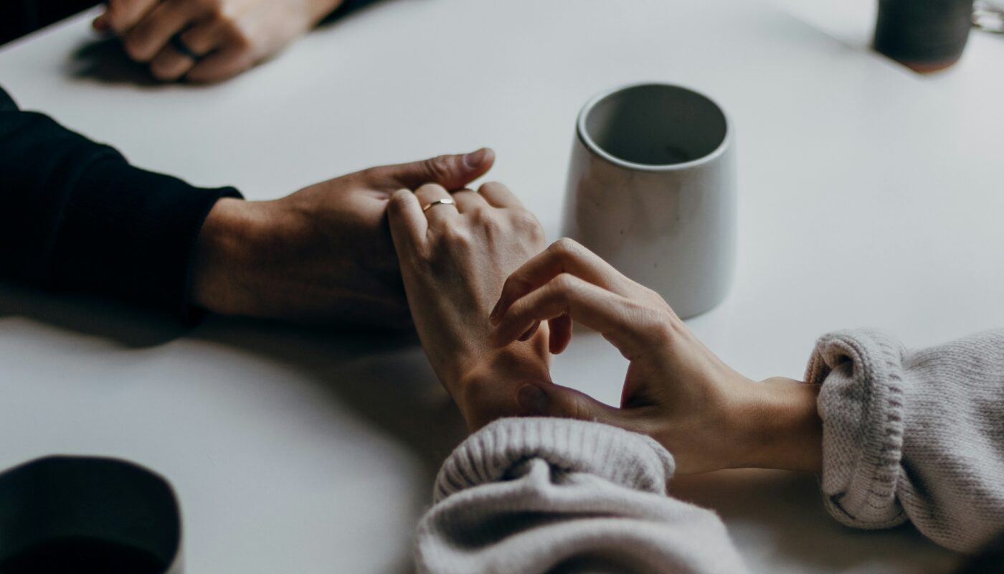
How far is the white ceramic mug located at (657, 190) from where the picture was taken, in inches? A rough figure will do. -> around 25in
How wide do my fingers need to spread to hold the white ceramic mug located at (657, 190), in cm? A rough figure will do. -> around 8cm
